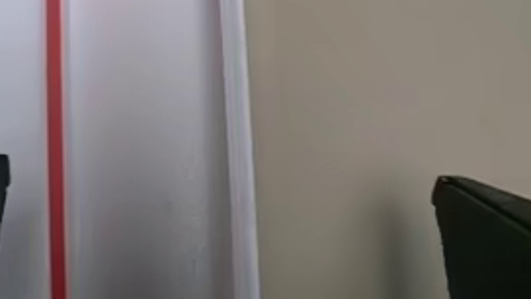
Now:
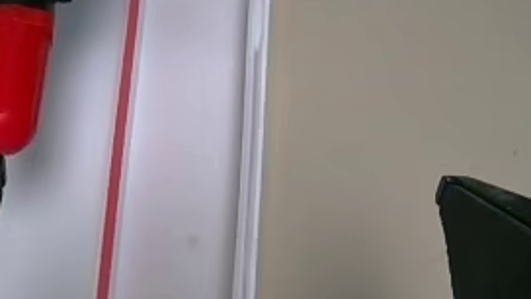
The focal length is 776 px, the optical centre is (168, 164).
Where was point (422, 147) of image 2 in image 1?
[458, 53]
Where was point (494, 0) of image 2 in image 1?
out of view
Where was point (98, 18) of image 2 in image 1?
out of view
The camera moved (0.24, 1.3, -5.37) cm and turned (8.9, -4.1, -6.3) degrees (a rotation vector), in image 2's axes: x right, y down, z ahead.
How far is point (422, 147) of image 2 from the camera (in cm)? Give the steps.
Match in image 1: (458, 53)
Lens distortion: small
Without the rotation = (458, 53) rotated by (-8.9, 4.1, 6.3) degrees = (525, 209)
Parallax in x = 525 − 422 = 103 px
Pixels from centre = 525 − 168 = 357 px
Depth = (focal length × move right − pixels from centre × move ahead) / parallax = (776 × 0.24 − 357 × (-5.37)) / 103 = (186.24 − (-1917.09)) / 103 = 2103.33 / 103 = 20.4 cm
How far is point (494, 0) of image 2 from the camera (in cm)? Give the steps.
Match in image 1: out of view, so can't triangulate
Estimated depth ≈ 21.4 cm
